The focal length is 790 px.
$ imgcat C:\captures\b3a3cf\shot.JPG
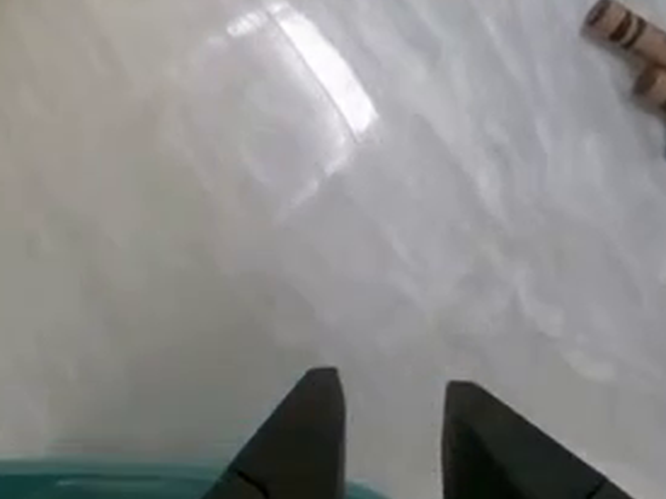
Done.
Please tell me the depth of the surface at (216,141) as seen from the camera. Maybe 19.3 centimetres.
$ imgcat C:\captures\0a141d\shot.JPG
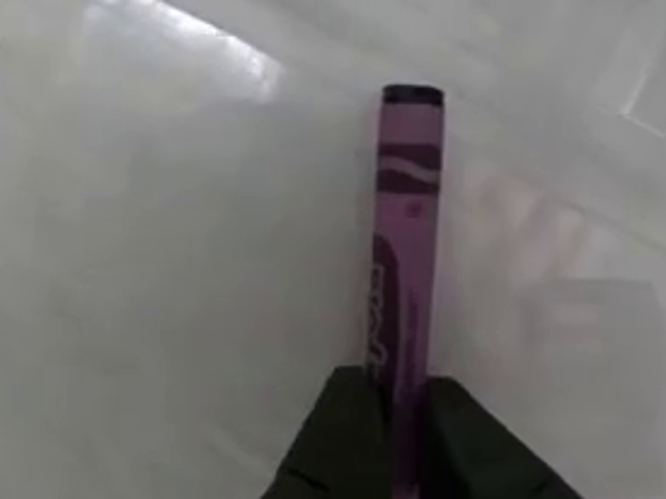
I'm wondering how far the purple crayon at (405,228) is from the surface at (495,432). Best guess: 3.2 centimetres.
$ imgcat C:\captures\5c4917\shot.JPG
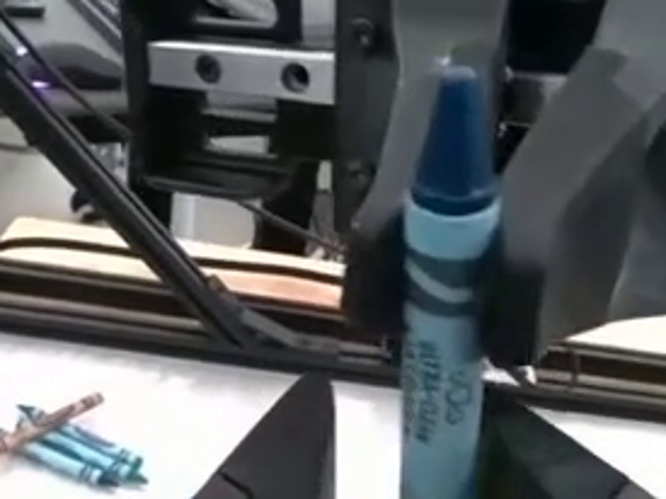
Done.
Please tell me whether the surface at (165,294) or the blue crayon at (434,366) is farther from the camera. That's the surface at (165,294).
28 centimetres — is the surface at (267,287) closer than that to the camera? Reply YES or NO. NO
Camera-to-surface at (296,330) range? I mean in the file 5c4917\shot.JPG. About 60.9 centimetres from the camera.
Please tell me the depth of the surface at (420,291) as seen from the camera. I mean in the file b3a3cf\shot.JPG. Maybe 19.6 centimetres.
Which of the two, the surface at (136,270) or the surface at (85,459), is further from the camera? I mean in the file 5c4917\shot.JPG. The surface at (136,270), I'd say.
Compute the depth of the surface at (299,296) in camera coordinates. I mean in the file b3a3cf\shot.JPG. Looks like 19.2 centimetres.
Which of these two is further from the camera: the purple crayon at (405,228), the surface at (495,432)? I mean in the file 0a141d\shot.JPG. The purple crayon at (405,228) is further.
